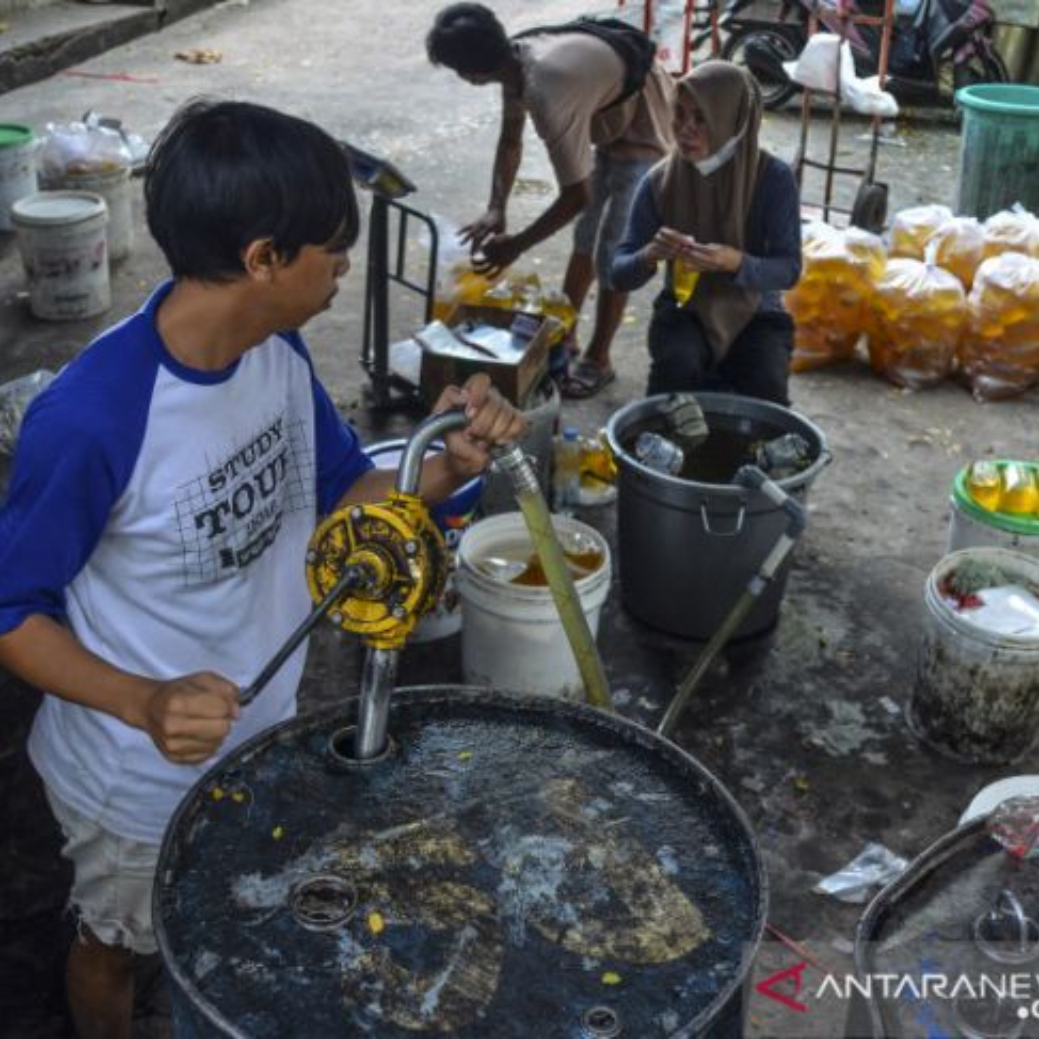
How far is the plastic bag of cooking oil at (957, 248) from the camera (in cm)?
616.0
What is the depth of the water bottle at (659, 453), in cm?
406.6
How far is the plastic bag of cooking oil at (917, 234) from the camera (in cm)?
631.6
